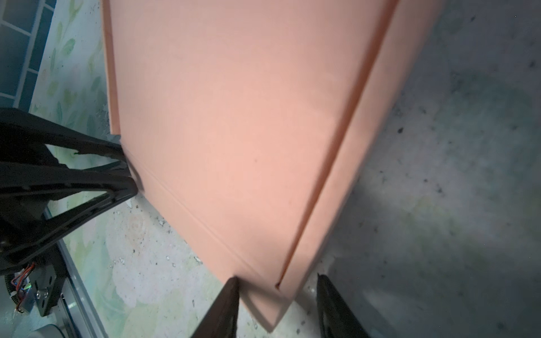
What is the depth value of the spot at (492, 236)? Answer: 7.5 cm.
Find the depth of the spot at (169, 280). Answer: 15.8 cm.
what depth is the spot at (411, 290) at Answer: 8.5 cm.
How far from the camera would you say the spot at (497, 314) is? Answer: 7.3 cm.
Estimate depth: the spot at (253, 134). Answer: 6.9 cm.
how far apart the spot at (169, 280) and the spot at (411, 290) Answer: 16.8 cm.
